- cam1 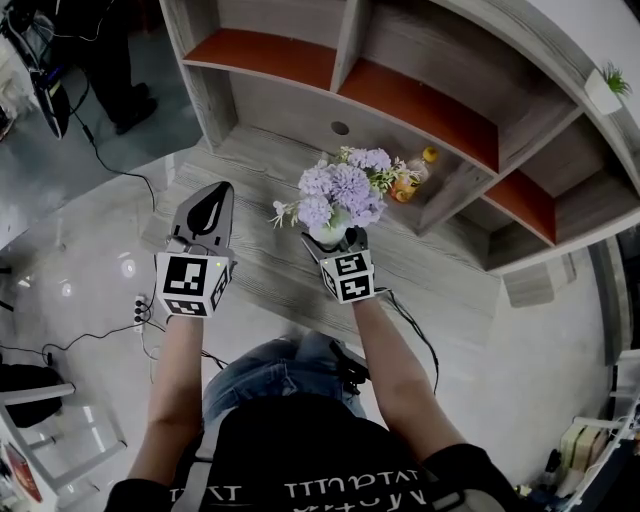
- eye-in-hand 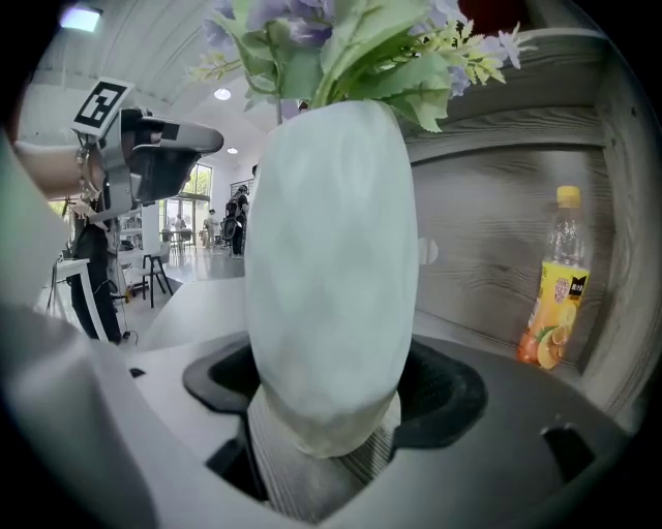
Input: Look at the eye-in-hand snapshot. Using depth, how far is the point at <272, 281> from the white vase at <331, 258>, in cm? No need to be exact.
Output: ~3 centimeters
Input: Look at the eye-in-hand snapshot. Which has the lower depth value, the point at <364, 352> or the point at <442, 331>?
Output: the point at <364, 352>
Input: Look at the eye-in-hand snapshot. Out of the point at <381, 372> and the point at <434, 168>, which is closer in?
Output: the point at <381, 372>
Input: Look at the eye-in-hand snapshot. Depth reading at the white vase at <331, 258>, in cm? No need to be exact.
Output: ~6 centimeters
